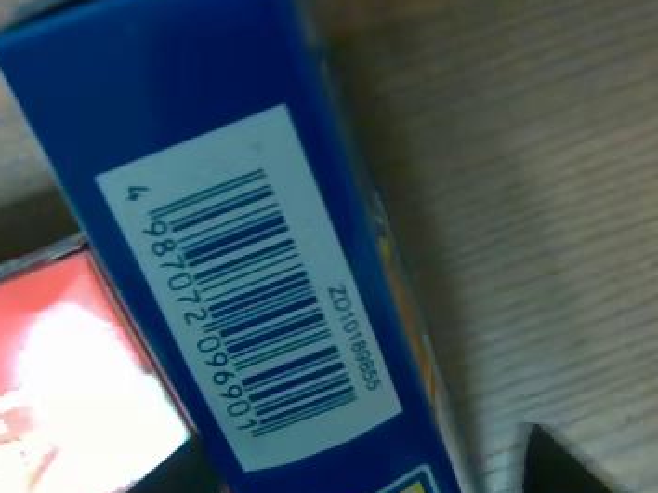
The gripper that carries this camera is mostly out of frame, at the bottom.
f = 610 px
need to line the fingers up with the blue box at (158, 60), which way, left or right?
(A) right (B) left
B

